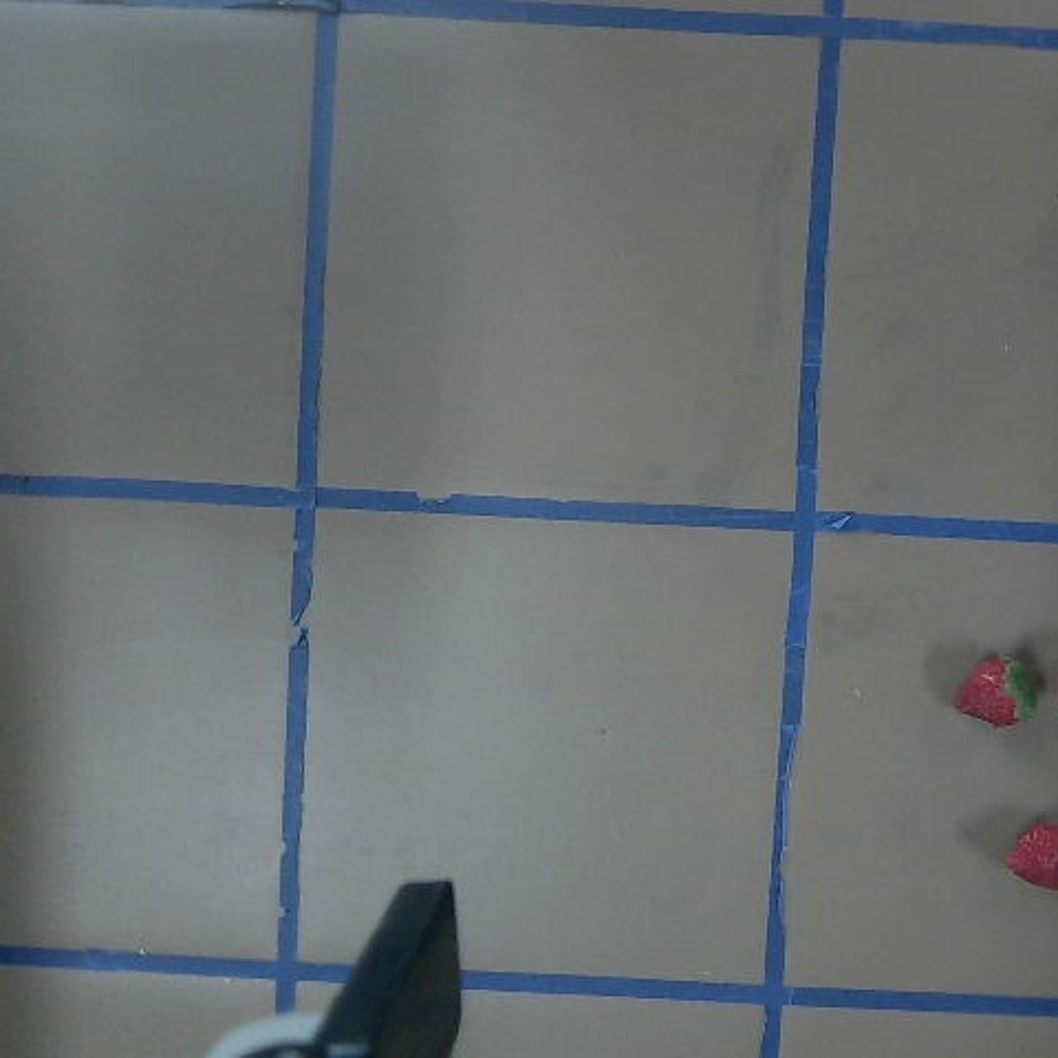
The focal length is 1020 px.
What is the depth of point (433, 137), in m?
0.486
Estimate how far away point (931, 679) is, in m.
0.500
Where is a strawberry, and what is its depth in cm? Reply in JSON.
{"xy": [997, 695], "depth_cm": 47.2}
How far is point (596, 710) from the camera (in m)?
0.500
